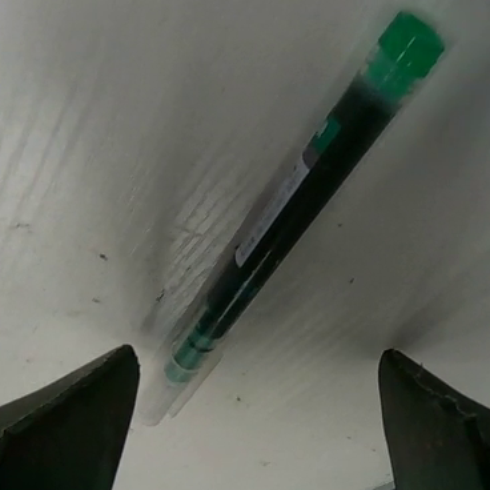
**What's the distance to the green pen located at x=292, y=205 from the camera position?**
About 0.107 m.

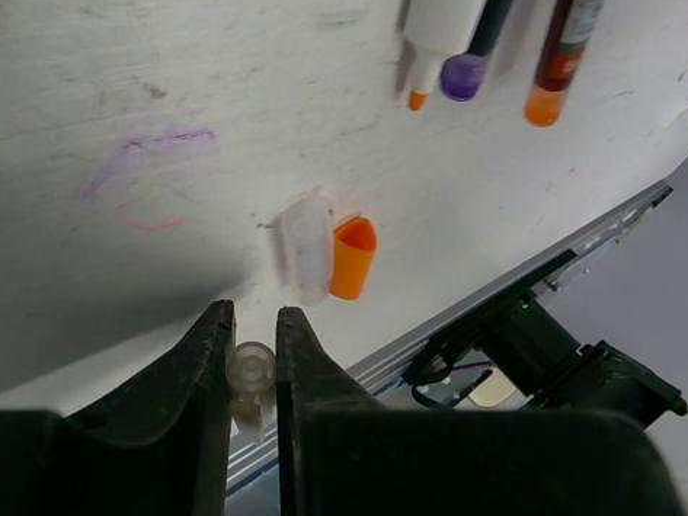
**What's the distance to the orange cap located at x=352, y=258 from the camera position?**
About 0.167 m.

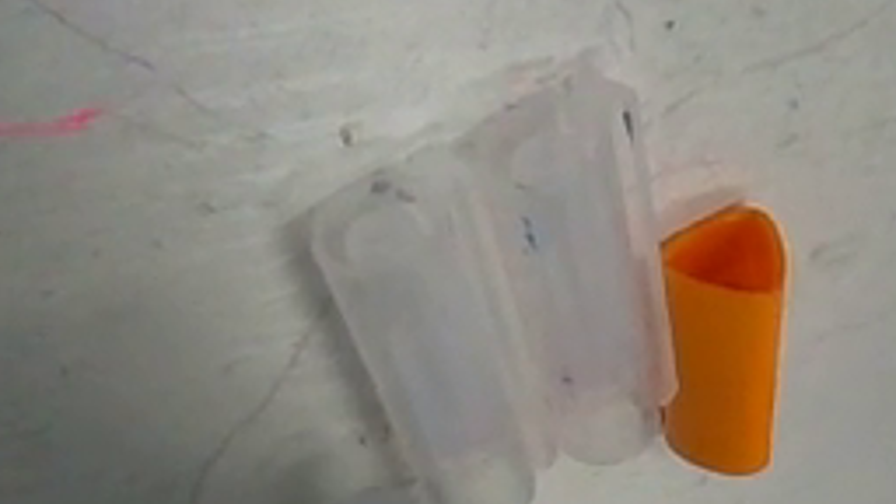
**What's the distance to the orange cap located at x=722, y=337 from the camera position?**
About 0.137 m.

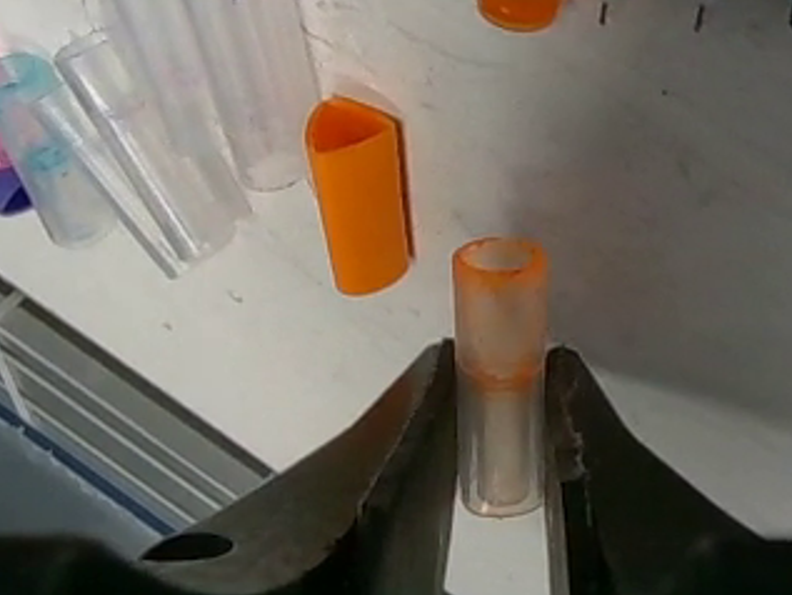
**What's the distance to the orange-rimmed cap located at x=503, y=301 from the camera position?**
About 0.130 m.

